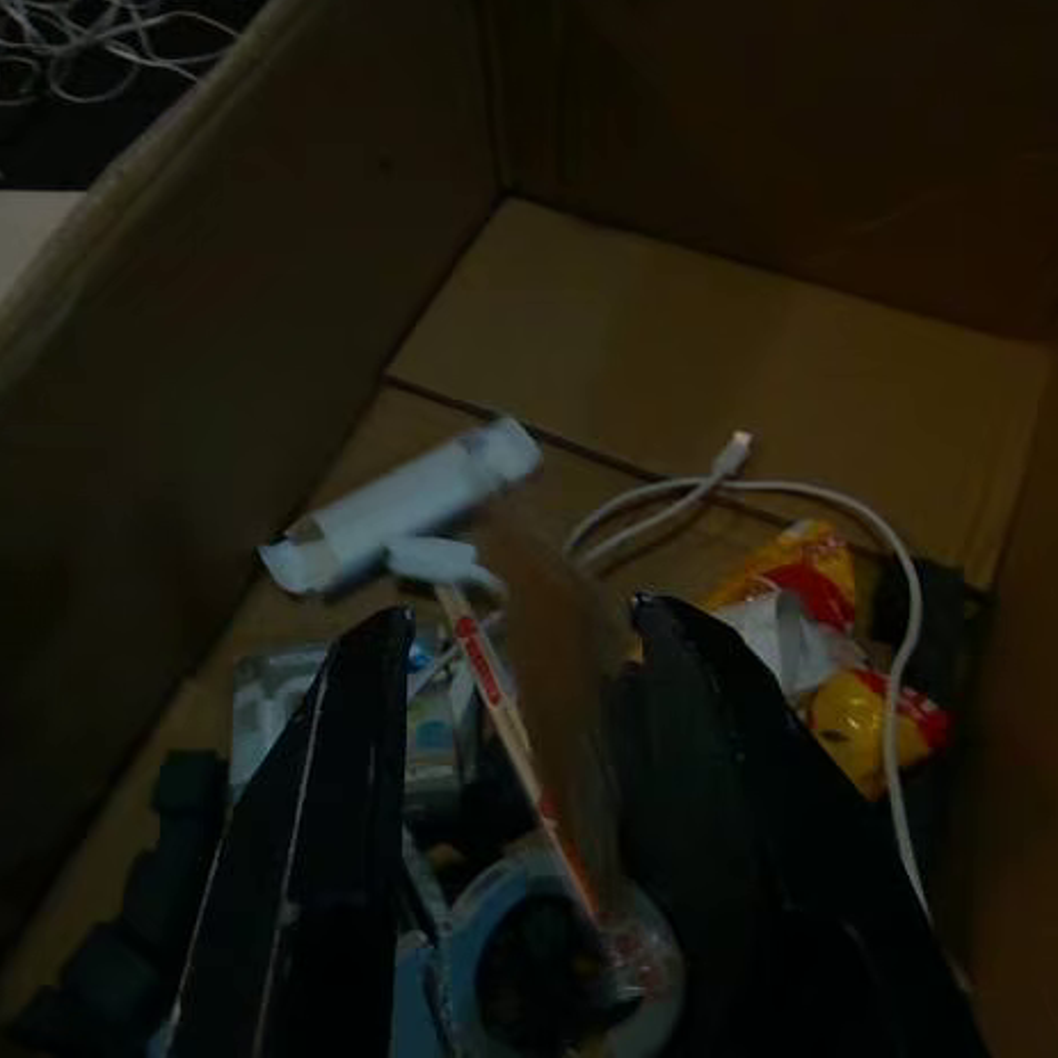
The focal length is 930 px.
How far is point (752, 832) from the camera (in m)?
0.072
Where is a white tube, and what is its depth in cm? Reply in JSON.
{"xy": [414, 499], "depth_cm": 37.9}
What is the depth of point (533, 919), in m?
0.256
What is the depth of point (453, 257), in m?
0.460
